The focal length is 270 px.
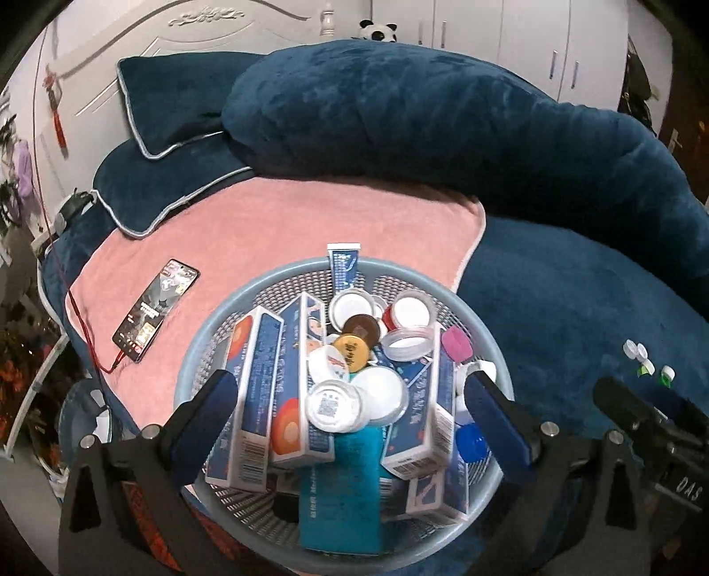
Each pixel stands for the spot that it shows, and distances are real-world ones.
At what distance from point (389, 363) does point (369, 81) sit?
49.5 centimetres

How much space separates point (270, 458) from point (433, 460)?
3.71 inches

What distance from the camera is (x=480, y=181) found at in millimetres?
424

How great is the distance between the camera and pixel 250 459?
0.125 metres

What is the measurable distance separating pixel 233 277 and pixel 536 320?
1.321 ft

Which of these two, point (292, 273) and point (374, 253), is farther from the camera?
point (374, 253)

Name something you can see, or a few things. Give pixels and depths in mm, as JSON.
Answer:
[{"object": "pink cap", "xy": [457, 344], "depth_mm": 209}, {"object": "blue cap", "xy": [473, 443], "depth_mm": 154}, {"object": "phone", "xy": [155, 310], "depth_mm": 292}, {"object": "pink towel", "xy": [288, 221], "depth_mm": 416}, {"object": "round pale-blue basket", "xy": [200, 354], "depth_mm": 191}, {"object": "large blue cushion", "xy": [421, 110], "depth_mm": 371}]

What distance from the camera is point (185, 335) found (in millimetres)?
279

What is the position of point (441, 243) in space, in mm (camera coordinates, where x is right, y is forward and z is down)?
(132, 390, -78)

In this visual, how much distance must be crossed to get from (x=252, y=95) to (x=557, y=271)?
2.283 feet

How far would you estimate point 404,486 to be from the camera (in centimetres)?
13.7

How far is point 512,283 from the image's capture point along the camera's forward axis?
34.4 cm

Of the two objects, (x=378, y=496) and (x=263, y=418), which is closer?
(x=378, y=496)

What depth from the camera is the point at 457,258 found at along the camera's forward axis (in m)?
0.368

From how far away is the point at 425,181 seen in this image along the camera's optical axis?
481 millimetres

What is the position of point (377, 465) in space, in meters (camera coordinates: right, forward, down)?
(0.014, 0.139, 0.100)

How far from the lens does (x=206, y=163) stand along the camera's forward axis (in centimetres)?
46.5

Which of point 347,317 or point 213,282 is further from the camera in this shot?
point 213,282
